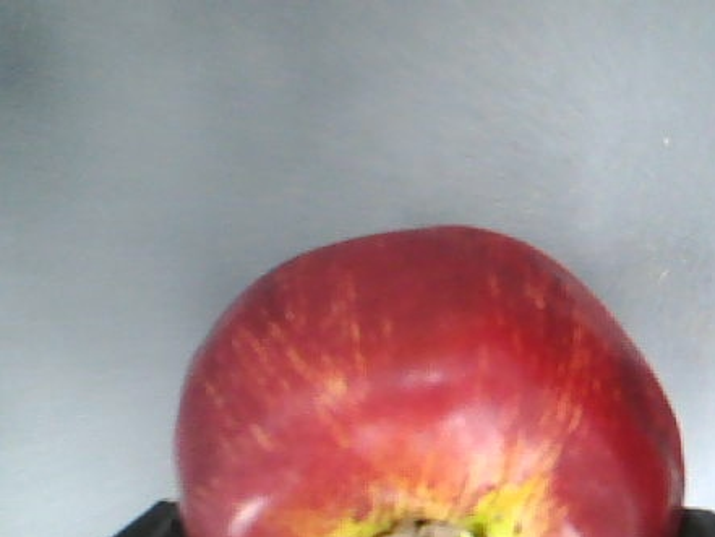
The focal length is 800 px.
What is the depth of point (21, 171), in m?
0.17
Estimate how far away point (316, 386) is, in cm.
9.1
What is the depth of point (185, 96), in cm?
17.0
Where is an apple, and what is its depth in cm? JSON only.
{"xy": [430, 466], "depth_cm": 8.9}
